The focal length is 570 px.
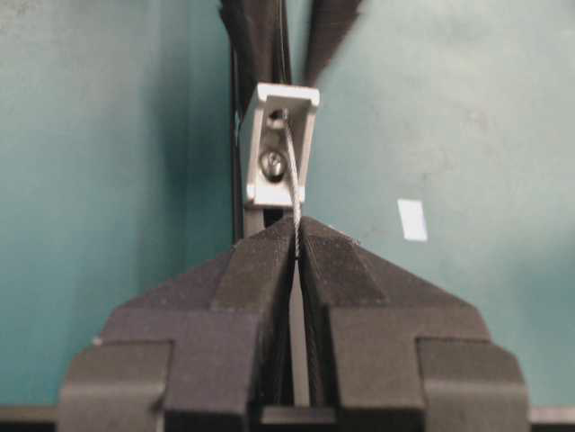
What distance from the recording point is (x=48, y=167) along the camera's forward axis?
205 millimetres

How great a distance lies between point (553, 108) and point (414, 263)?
208mm

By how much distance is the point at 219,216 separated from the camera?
214mm

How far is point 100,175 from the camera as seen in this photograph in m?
0.209

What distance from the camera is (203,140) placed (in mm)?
226

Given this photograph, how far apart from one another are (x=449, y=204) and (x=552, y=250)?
0.050m

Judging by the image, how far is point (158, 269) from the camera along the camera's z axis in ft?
0.413

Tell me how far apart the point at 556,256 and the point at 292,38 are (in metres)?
0.151

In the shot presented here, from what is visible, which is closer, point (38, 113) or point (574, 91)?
point (38, 113)

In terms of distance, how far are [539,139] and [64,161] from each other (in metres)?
0.215

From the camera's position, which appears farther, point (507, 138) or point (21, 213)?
point (507, 138)

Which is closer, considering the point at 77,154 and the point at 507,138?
the point at 77,154

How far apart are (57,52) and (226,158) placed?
0.259 feet

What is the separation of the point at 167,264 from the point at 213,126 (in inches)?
4.29

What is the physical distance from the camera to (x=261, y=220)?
179 millimetres

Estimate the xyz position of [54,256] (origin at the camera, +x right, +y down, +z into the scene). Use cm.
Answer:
(-7.5, 1.5, 19.2)

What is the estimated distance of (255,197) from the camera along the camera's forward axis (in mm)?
177

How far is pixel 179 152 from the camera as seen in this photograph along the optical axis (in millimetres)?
221

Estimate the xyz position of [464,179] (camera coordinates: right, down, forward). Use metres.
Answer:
(0.082, -0.014, 0.253)

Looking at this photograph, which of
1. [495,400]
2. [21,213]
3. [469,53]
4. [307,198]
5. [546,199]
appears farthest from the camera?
[469,53]

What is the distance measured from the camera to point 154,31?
0.242 meters

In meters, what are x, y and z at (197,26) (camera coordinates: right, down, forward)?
(-0.035, -0.081, 0.249)

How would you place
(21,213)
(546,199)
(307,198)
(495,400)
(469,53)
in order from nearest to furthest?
(495,400), (21,213), (307,198), (546,199), (469,53)
